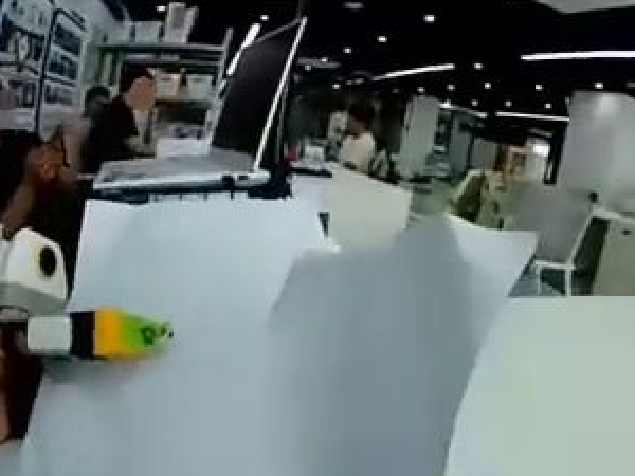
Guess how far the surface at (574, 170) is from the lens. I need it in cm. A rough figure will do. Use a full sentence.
The distance between the lens and the surface at (574, 170) is 491cm.

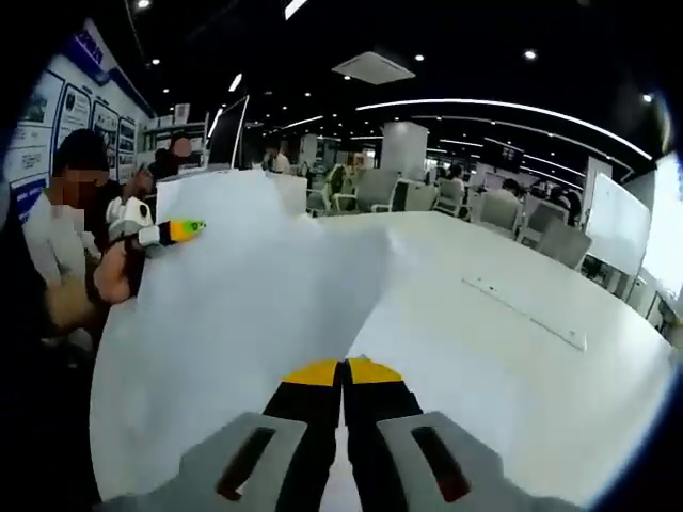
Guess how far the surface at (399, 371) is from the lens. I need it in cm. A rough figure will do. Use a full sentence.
The distance between the lens and the surface at (399, 371) is 19cm.

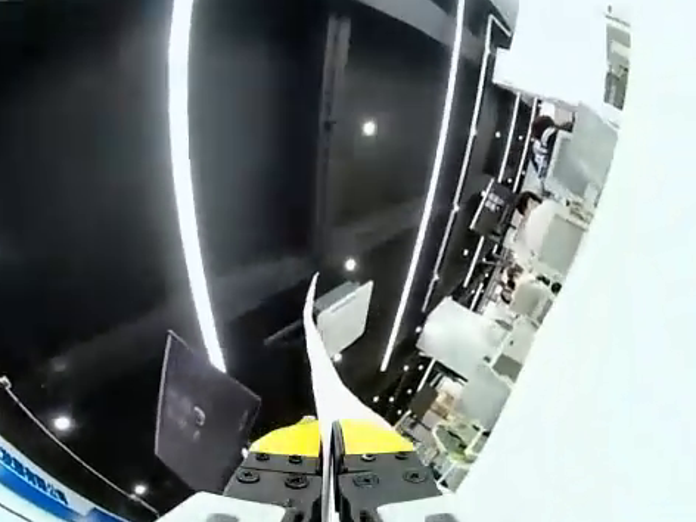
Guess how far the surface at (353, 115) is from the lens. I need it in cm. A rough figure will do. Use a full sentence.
The distance between the lens and the surface at (353, 115) is 288cm.

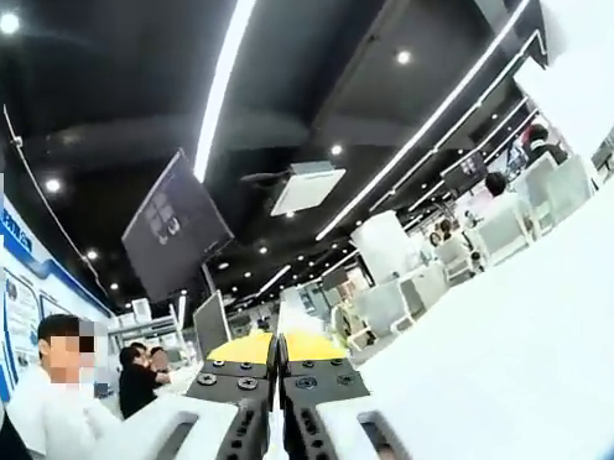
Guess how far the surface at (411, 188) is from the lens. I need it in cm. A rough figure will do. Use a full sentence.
The distance between the lens and the surface at (411, 188) is 567cm.

